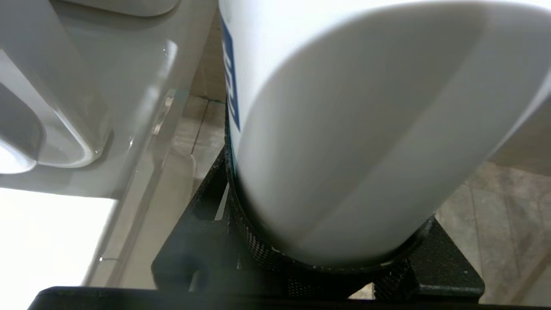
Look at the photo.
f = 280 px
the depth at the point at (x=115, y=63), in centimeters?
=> 14.3 cm
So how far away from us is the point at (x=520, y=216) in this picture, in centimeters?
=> 61.5 cm
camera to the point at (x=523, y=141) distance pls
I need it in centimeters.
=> 57.5 cm
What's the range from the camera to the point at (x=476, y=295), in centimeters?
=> 6.7 cm
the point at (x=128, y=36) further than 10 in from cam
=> No
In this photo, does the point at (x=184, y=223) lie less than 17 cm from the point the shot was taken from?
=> Yes
